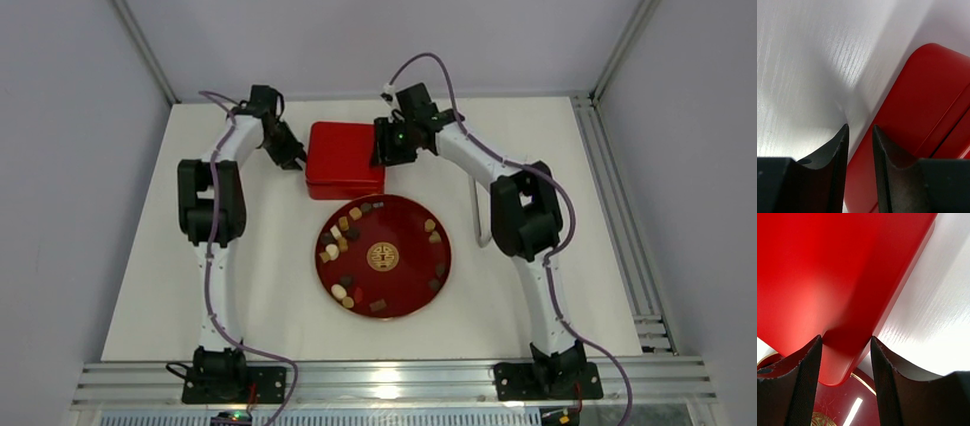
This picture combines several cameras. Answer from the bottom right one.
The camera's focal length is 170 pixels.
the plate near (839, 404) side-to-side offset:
11 millimeters to the left.
